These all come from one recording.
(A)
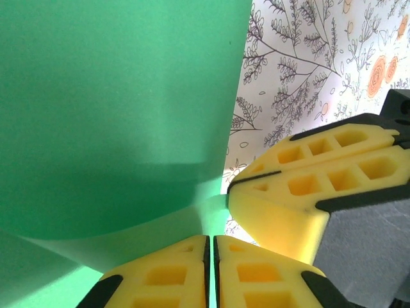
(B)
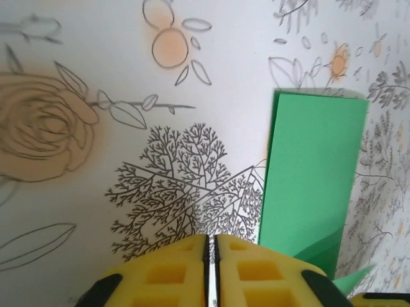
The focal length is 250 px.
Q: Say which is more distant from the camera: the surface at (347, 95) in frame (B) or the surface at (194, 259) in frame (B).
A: the surface at (347, 95) in frame (B)
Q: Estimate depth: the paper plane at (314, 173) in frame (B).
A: 14.2 cm
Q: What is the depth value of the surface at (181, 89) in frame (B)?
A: 8.1 cm
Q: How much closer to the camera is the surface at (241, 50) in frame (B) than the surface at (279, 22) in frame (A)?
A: 2.5 cm
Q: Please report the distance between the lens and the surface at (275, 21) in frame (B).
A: 10.0 cm
